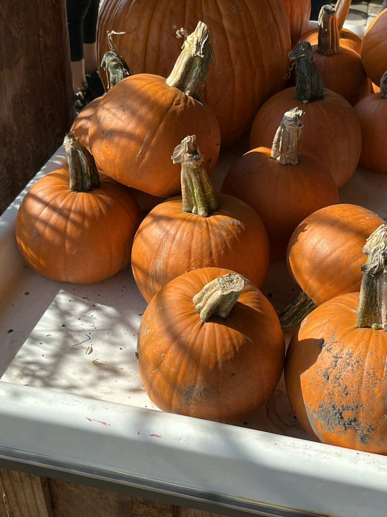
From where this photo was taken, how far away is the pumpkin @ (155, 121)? Approximately 99.1 cm
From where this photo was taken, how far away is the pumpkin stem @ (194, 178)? Approximately 93.7 cm
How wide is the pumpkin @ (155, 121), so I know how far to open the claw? Approximately 16.0 cm
